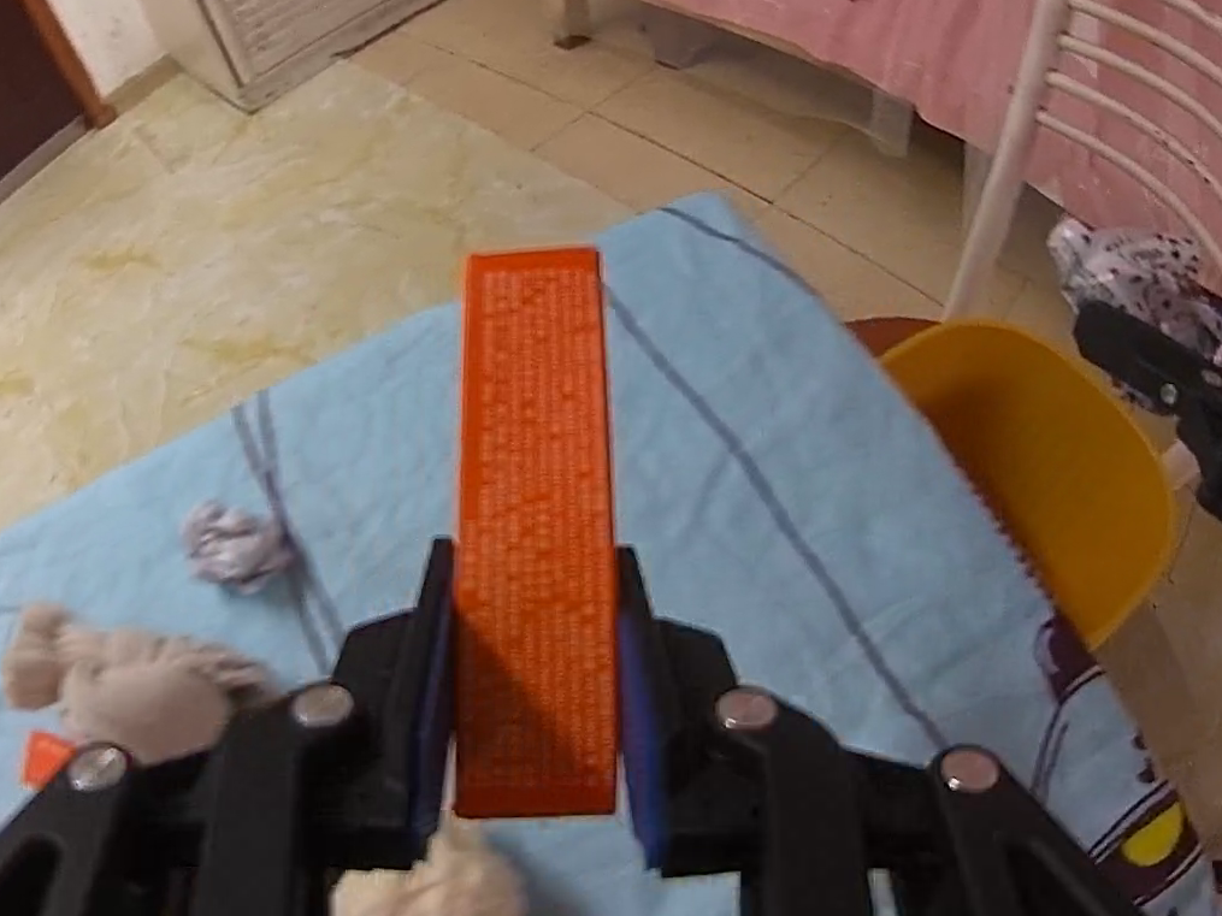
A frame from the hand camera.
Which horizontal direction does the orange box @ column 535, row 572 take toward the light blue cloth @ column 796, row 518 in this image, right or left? right
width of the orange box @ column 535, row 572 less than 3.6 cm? yes
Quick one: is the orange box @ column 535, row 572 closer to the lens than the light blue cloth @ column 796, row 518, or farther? closer
